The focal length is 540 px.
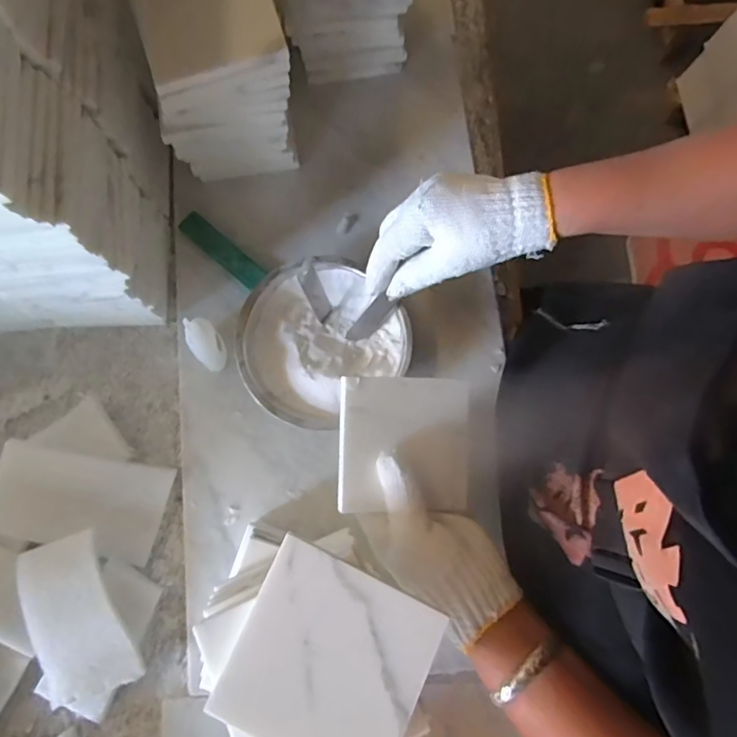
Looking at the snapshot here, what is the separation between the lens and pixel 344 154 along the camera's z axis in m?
0.531

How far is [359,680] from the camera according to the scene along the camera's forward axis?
29.8 centimetres

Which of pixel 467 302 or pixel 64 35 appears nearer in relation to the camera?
pixel 64 35

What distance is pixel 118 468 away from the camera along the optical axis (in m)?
0.461

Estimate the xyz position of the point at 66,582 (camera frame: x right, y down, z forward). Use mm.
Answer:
(-242, 170, 419)

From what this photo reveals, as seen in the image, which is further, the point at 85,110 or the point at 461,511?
the point at 461,511

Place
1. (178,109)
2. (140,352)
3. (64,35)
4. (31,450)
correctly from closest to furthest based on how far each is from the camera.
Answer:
(64,35) < (178,109) < (31,450) < (140,352)

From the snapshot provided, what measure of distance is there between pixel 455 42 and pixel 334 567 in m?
0.542

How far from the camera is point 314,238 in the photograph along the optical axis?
51.5 centimetres

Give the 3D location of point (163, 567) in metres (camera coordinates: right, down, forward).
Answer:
(-0.182, 0.174, 0.468)

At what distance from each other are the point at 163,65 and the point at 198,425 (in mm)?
292

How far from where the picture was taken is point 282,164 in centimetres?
51.8

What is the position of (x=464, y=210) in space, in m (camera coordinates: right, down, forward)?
(0.066, -0.112, 0.376)

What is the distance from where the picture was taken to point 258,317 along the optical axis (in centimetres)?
46.9

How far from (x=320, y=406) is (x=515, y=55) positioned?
154.1 cm

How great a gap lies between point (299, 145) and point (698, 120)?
1.335m

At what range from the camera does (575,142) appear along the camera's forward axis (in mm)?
1602

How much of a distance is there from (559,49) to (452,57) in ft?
4.095

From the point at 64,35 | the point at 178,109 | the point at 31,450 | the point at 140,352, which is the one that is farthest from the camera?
the point at 140,352

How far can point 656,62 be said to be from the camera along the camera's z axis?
1.528 meters

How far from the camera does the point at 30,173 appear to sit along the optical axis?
291mm

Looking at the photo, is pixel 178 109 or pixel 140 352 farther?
pixel 140 352

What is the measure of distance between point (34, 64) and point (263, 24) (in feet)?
0.515
